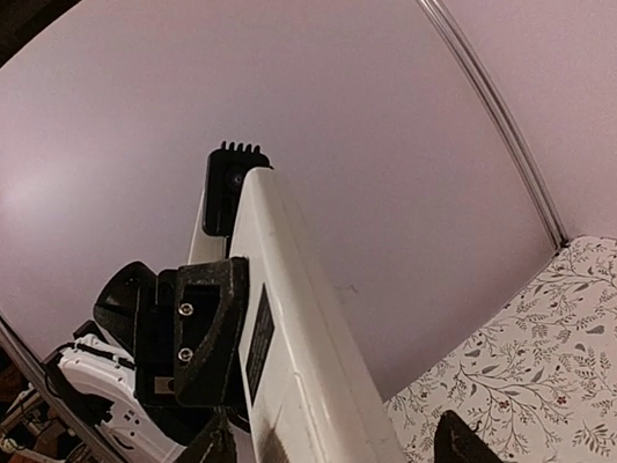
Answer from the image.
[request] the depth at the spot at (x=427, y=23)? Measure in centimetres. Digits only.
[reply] 68.0
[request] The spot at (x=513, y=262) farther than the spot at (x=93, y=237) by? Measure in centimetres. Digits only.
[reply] 14.2
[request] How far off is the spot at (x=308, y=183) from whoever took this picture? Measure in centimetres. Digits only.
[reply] 67.1
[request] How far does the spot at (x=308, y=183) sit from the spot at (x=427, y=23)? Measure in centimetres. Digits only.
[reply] 40.1
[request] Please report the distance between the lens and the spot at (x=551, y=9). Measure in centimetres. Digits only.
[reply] 44.8
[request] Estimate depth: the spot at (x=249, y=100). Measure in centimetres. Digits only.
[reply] 64.0
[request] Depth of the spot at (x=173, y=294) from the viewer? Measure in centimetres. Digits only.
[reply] 18.9
